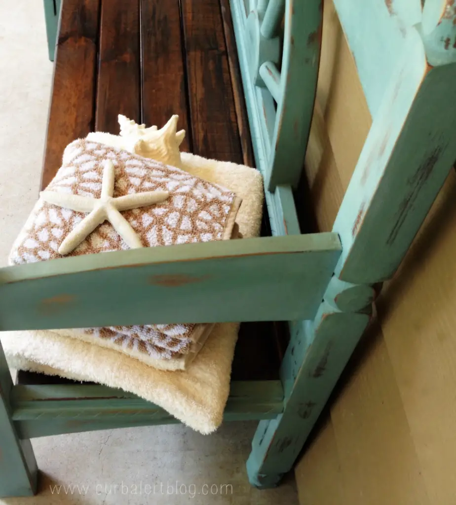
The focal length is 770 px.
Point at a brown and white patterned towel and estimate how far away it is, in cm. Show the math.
Pixel: (149, 224)
Endpoints: (84, 139), (191, 357)
Apparent span = √((191 - 84)² + (357 - 139)²) = 243 px
Real span ≈ 35.7 cm
Distance from the camera = focal length · real span / apparent span = 770 · 35.7 / 243 = 113.1 cm
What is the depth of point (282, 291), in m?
0.990
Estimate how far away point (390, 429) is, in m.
1.038
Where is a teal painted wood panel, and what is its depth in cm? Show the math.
Pixel: (122, 406)
Endpoints: (13, 413), (282, 400)
Apparent span = √((282 - 13)² + (413 - 400)²) = 269 px
Real span ≈ 42.1 cm
Distance from the camera = focal length · real span / apparent span = 770 · 42.1 / 269 = 120.5 cm
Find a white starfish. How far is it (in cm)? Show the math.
Pixel: (103, 210)
Endpoints: (44, 200), (167, 197)
Apparent span = √((167 - 44)² + (200 - 197)²) = 123 px
Real span ≈ 17.5 cm
Distance from the camera = focal length · real span / apparent span = 770 · 17.5 / 123 = 109.6 cm
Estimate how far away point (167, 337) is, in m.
1.105
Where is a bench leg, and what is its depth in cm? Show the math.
Pixel: (304, 390)
Endpoints: (257, 486), (366, 290)
Apparent span = √((366 - 257)² + (486 - 290)²) = 224 px
Real span ≈ 34.1 cm
Distance from the camera = focal length · real span / apparent span = 770 · 34.1 / 224 = 117.2 cm
